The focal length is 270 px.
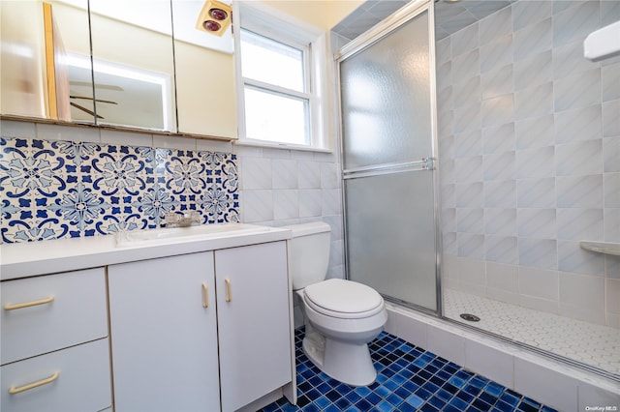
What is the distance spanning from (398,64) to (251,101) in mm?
1022

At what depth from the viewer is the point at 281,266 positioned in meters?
1.21

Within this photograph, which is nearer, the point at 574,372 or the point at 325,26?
the point at 574,372

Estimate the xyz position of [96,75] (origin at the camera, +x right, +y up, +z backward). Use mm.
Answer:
(-978, 596, -1230)

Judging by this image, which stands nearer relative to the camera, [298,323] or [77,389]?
[77,389]

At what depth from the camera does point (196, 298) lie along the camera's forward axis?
3.25 feet

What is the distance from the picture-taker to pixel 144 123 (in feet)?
4.42

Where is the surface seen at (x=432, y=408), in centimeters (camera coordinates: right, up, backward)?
(54, -90, -119)

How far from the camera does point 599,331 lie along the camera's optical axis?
159cm

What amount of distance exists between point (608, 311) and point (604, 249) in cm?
40

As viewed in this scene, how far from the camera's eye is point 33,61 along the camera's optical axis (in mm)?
1110

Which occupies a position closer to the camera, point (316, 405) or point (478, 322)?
point (316, 405)

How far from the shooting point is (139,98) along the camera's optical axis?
1.34 metres

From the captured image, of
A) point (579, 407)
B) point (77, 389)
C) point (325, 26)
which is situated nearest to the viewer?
point (77, 389)

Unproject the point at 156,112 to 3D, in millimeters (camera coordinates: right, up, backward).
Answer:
(-787, 479, -1378)

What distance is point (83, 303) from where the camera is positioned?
80 centimetres

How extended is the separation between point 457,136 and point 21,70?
8.95 feet

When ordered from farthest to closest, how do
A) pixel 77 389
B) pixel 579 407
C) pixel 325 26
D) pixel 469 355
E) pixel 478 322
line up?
pixel 325 26, pixel 478 322, pixel 469 355, pixel 579 407, pixel 77 389

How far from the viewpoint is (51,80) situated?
44.9 inches

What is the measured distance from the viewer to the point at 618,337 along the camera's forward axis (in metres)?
1.51

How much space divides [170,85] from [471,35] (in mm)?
2312

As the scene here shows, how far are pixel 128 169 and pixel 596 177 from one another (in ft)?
8.82

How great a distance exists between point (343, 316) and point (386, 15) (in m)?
2.06
